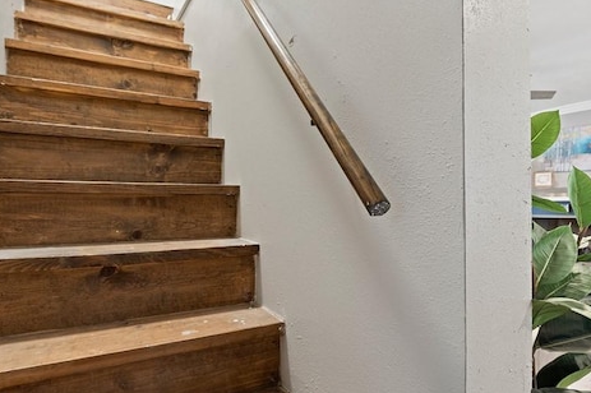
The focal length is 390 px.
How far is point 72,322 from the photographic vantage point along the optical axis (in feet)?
3.52

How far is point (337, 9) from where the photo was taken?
0.91 metres

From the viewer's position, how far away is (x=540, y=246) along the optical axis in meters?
0.84

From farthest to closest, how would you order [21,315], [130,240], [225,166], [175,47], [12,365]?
[175,47] → [225,166] → [130,240] → [21,315] → [12,365]

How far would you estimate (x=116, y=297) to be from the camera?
1.12 metres

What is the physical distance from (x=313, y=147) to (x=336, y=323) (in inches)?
17.5

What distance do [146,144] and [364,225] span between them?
1.03 metres

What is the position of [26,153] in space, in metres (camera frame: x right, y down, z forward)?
(-0.88, -0.14, 1.33)

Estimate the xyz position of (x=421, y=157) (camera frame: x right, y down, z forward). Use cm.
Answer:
(22, -7, 65)

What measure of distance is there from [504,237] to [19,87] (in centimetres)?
172

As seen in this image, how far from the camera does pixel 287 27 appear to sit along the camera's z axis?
3.77 feet

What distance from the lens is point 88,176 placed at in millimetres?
1413

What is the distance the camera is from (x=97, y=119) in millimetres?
1675

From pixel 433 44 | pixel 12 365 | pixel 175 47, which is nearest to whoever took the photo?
pixel 433 44

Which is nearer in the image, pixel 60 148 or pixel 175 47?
pixel 60 148

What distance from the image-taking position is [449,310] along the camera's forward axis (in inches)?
23.0

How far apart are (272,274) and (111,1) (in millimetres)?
2308

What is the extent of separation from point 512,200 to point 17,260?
1.13 m

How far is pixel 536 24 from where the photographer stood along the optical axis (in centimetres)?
253

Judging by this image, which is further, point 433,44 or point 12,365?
point 12,365

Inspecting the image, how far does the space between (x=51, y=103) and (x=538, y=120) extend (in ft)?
5.57

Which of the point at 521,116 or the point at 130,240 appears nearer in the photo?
the point at 521,116

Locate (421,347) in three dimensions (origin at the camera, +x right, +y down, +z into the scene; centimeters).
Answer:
(22, 26, 64)
